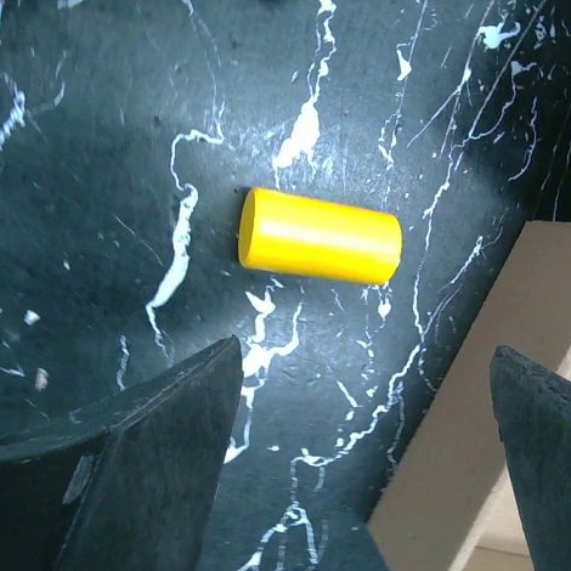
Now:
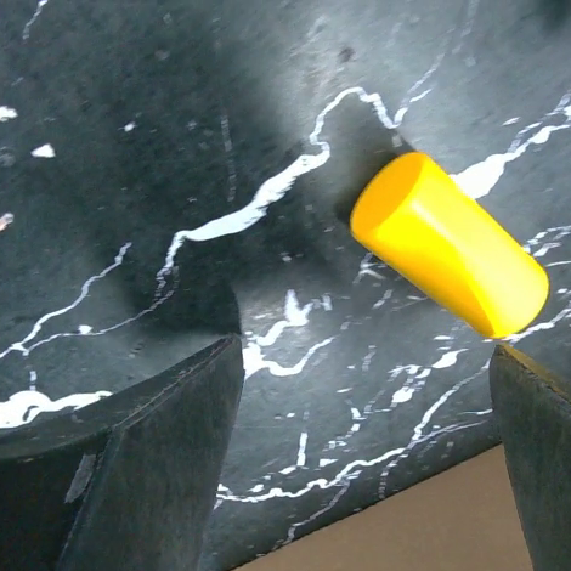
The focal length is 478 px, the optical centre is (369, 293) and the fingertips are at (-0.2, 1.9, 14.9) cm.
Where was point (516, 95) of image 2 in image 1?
[283, 58]
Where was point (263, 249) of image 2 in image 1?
[207, 278]
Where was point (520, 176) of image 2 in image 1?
[333, 105]
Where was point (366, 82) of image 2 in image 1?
[180, 127]
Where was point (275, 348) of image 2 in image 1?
[268, 337]
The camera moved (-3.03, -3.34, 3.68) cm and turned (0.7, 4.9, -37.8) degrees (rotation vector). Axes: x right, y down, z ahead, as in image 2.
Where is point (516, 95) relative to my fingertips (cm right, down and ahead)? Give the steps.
Same point in image 1: (283, 58)
Lens distortion: small
Without the rotation = (283, 58) rotated by (-0.7, -4.9, 37.8) degrees = (405, 47)
Parallax in x = 405 − 516 = -111 px
Pixels from centre = 405 − 369 = 36 px
Depth = (focal length × move right − pixels from centre × move ahead) ÷ parallax = (478 × (-3.03) − 36 × 3.68) ÷ (-111) = (-1448.34 − 132.48) ÷ (-111) = -1580.82 ÷ (-111) = 14.2 cm
Right of the camera = (x − centre x) × depth ÷ focal length = (516 − 369) × 14.2 ÷ 478 = 4.4 cm
Down from the camera = (y − centre y) × depth ÷ focal length = (95 − 293) × 14.2 ÷ 478 = -5.9 cm
From the fingertips = (right, down, depth) − fingertips = (4.4, -5.9, 14.2) − (-0.2, 1.9, 14.9) = (4.6, -7.8, -0.7) cm
Would the fingertips close on that exact spot? no
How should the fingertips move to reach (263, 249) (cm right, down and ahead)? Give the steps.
Same point in image 1: (207, 278)
Lens distortion: small
Without the rotation = (207, 278) rotated by (-0.7, -4.9, 37.8) degrees = (206, 171)
Parallax in y = 171 − 249 = -78 px
Pixels from centre = 171 − 293 = -122 px
Depth = (focal length × move down − pixels from centre × move ahead) ÷ parallax = (478 × (-3.34) − (-122) × 3.68) ÷ (-78) = (-1596.52 − (-448.96)) ÷ (-78) = -1147.56 ÷ (-78) = 14.7 cm
Right of the camera = (x − centre x) × depth ÷ focal length = (263 − 369) × 14.7 ÷ 478 = -3.3 cm
Down from the camera = (y − centre y) × depth ÷ focal length = (249 − 293) × 14.7 ÷ 478 = -1.4 cm
From the fingertips = (right, down, depth) − fingertips = (-3.3, -1.4, 14.7) − (-0.2, 1.9, 14.9) = (-3.1, -3.3, -0.2) cm
Would the fingertips close on that exact spot? no
